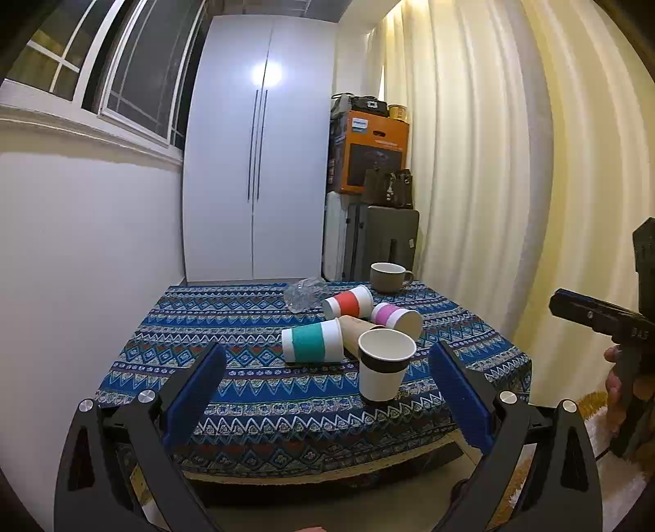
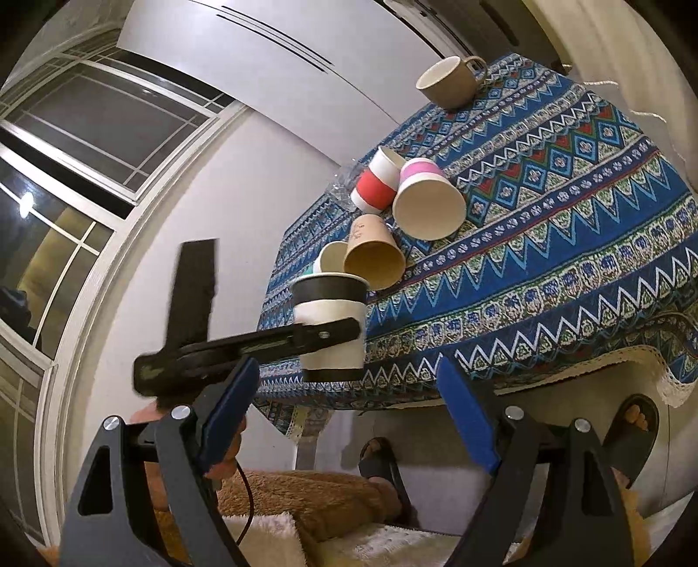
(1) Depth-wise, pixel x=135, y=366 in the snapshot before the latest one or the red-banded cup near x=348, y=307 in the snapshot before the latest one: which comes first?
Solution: Pixel x=135, y=366 in the snapshot before the latest one.
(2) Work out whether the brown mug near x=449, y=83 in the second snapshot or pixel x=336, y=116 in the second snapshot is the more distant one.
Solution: Pixel x=336, y=116 in the second snapshot.
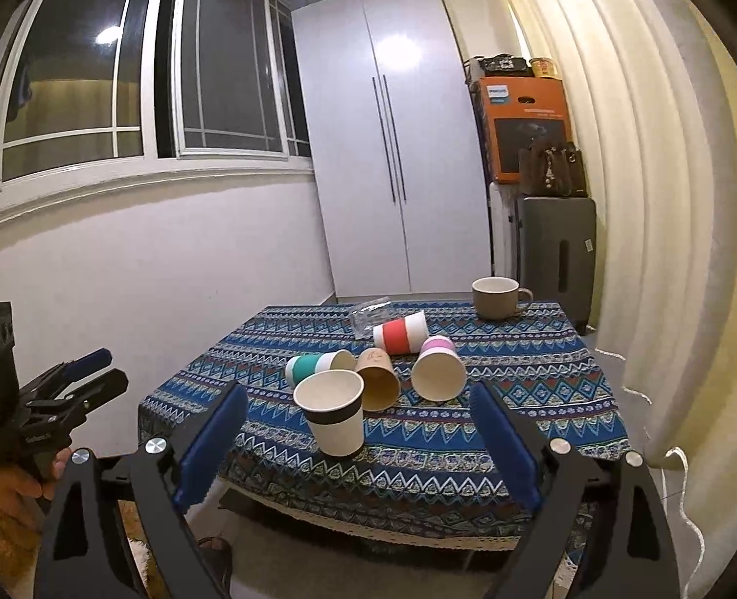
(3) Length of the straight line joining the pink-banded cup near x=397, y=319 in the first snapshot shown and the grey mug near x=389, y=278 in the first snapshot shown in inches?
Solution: ~10.4 inches.
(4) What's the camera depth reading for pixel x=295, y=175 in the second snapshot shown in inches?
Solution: ~56.3 inches.
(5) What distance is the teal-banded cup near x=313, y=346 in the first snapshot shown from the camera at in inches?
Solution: ~14.3 inches.
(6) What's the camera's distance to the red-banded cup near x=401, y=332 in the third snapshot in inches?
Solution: ~19.2 inches.
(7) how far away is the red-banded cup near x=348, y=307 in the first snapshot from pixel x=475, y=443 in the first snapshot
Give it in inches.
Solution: ~17.4 inches.
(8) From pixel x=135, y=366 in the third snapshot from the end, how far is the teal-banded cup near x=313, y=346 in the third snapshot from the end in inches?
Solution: ~12.0 inches.
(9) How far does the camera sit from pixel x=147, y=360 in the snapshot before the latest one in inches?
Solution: ~5.0 inches.
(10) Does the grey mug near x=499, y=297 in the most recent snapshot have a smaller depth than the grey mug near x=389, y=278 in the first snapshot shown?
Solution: Yes.
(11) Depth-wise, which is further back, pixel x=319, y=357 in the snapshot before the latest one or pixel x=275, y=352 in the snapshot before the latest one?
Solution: Pixel x=319, y=357 in the snapshot before the latest one.
